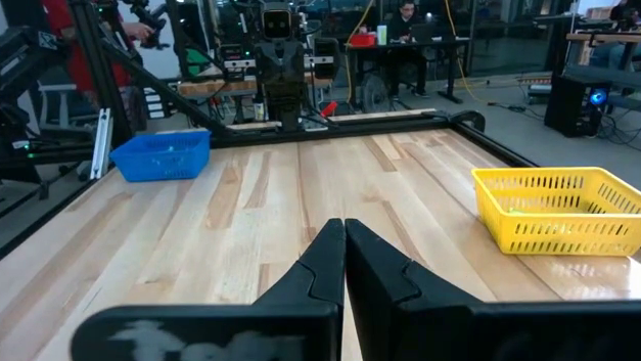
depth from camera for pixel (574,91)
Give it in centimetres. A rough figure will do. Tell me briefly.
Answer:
The camera sees pixel (574,91) at a depth of 284 centimetres.
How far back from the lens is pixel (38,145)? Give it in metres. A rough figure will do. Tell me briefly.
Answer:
The z-distance from the camera to pixel (38,145) is 0.75 metres.
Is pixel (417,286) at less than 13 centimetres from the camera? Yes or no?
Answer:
yes
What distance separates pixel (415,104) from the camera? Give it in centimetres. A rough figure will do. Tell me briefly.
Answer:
The distance between the lens and pixel (415,104) is 362 centimetres.
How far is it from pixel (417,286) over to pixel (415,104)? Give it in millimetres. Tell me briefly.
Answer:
Pixel (415,104) lies at a distance from pixel (417,286) of about 3790 millimetres.
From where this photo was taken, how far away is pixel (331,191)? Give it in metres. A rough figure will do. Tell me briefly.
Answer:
The camera sees pixel (331,191) at a depth of 0.51 metres.
